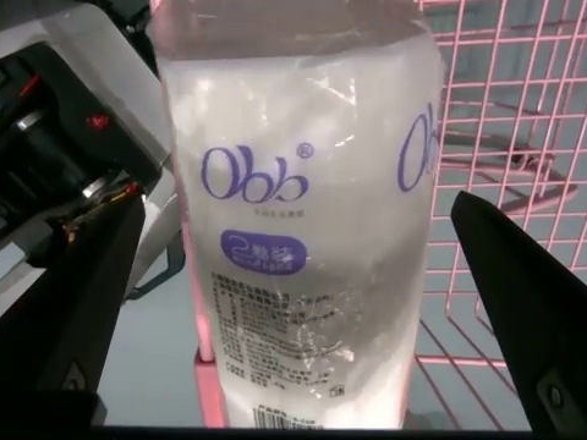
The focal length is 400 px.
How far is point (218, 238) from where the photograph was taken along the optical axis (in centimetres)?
11.3

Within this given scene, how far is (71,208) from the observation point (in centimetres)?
72.2

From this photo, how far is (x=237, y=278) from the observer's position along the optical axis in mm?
117

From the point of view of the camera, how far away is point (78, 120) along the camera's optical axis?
24.52 inches

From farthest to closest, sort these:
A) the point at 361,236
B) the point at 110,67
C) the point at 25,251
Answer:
the point at 25,251 → the point at 110,67 → the point at 361,236

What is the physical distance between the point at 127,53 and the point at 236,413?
569mm

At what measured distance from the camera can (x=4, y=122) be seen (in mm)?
625

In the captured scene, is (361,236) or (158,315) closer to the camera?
(361,236)

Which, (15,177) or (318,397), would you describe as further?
(15,177)

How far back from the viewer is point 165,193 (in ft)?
2.203

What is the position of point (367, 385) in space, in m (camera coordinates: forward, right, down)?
(0.136, 0.024, 0.055)

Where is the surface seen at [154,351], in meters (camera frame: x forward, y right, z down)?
(0.924, -0.326, 0.308)

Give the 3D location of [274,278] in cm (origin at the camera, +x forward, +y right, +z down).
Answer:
(11.2, -0.5, 1.6)

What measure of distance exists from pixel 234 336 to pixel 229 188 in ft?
0.186

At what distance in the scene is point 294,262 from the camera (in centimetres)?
10.9

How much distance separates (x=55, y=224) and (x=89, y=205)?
0.127 metres

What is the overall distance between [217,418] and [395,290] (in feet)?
0.375

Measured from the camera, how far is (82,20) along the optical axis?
1.784 feet

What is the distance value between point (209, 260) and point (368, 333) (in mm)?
54

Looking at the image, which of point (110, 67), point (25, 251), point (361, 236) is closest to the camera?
point (361, 236)

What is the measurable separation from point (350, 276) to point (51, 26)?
2.062 ft

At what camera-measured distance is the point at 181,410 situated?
1.042m
